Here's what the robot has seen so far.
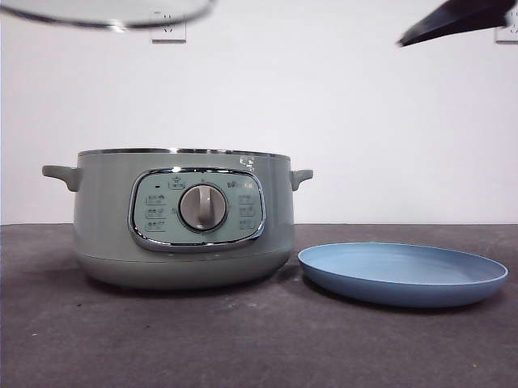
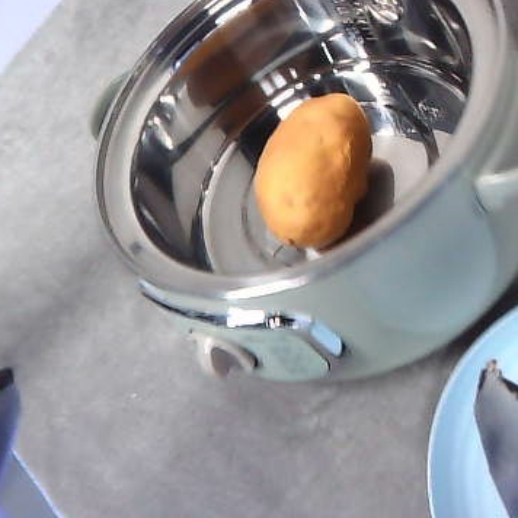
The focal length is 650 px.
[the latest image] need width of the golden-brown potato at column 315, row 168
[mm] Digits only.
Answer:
64
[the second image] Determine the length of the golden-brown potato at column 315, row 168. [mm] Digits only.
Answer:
94
